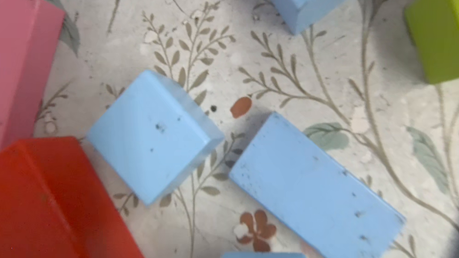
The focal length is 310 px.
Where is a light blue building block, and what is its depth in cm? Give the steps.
Pixel: (154, 134)
Endpoints: (116, 99), (190, 173)
Span in the image = √((190 − 116)² + (173 − 99)²) = 105 px
Real span ≈ 3.5 cm
Distance = focal length × real span ÷ span in the image = 310 × 3.5 ÷ 105 = 10.3 cm
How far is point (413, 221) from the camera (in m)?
0.118
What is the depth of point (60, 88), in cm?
12.3
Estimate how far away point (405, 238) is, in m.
0.118
